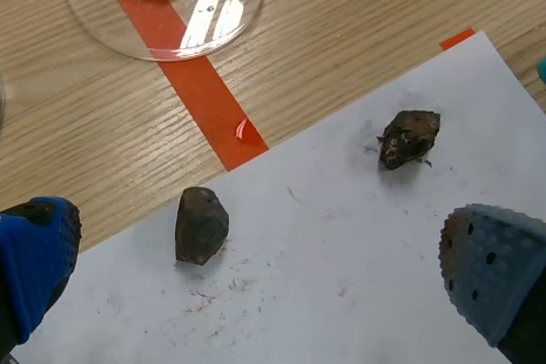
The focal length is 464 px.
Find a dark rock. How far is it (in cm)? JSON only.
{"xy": [202, 225], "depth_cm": 16.0}
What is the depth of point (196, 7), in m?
0.208
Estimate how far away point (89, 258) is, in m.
0.174
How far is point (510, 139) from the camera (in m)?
0.197
